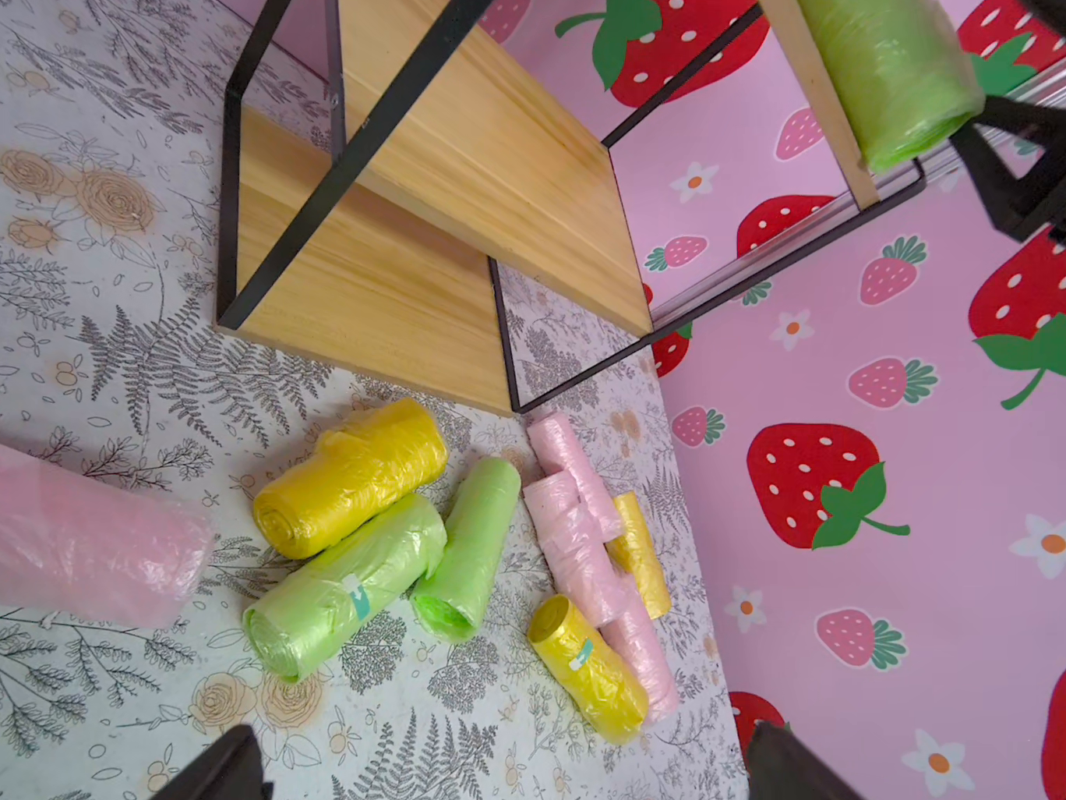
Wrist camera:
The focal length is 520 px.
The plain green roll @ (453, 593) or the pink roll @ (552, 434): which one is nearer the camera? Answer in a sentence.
Of the plain green roll @ (453, 593) and the pink roll @ (552, 434), nearest the camera position is the plain green roll.
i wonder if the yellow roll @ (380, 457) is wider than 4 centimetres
Yep
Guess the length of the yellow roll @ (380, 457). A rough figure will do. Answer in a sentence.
The maximum extent of the yellow roll @ (380, 457) is roughly 14 centimetres.
